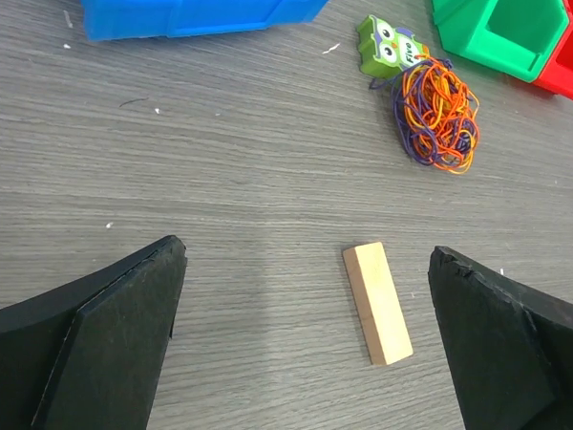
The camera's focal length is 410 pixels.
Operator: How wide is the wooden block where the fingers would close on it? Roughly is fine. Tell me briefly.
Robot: Around 28 mm across.
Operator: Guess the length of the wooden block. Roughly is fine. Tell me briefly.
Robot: 74 mm.
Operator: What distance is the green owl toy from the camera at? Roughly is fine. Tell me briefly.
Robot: It's about 348 mm away.
